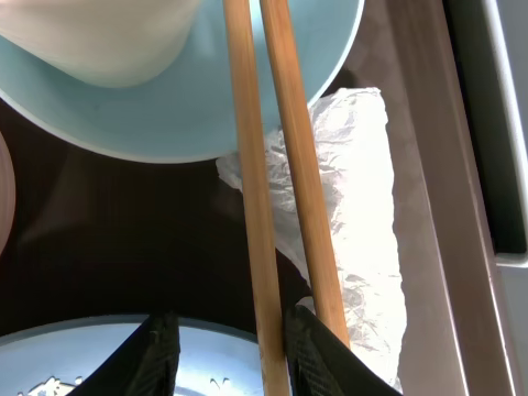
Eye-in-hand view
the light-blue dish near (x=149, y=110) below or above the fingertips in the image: above
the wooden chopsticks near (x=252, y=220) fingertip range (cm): 3
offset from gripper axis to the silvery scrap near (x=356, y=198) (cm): 4 to the right, then 2 up
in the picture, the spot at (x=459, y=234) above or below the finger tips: above
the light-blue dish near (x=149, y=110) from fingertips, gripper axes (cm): 3 to the left, then 4 up, then 6 forward
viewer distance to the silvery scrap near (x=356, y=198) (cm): 12
